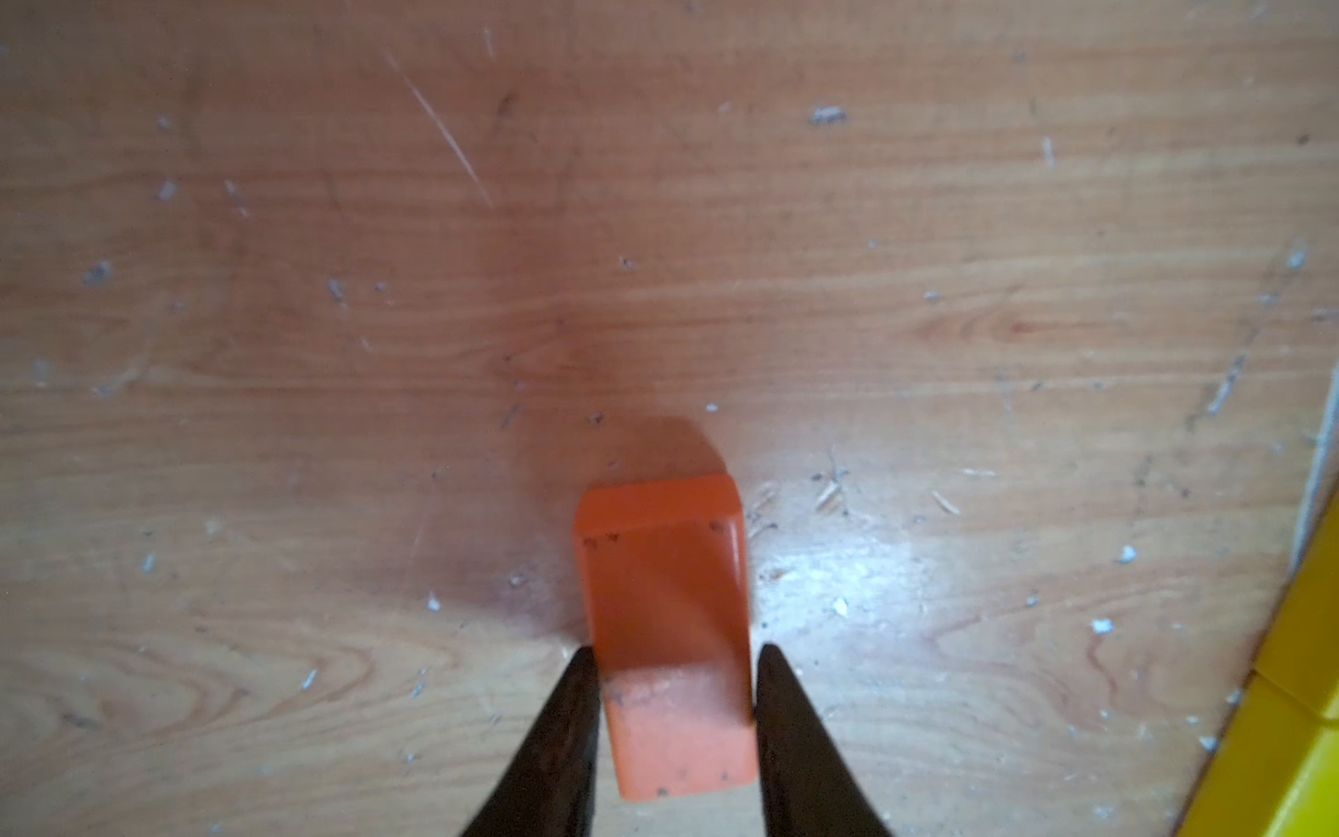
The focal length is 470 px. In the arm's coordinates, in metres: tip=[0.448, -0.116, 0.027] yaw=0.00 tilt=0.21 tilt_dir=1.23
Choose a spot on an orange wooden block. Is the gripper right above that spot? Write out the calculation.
Orange wooden block: at (663, 579)
Going straight down, the gripper lands at: (678, 669)
Error right in the image ~ -0.003 m
Error up in the image ~ 0.025 m
Image right, in the arm's axes = (cos(yaw), sin(yaw)) = (cos(0.00), sin(0.00)) = (1.000, 0.000)
Image up, in the arm's axes = (-sin(yaw), cos(yaw)) = (0.000, 1.000)
Move = error right * image right + error up * image up = -0.003 * (1.000, 0.000) + 0.025 * (0.000, 1.000) = (-0.003, 0.025) m
Target = tip + move = (0.448, -0.116) + (-0.003, 0.025) = (0.445, -0.091) m
Distance to move = sqrt((-0.003)**2 + 0.025**2) = 0.025 m
Lined up (within 0.02 m)? 0.025 >= 0.02, so no
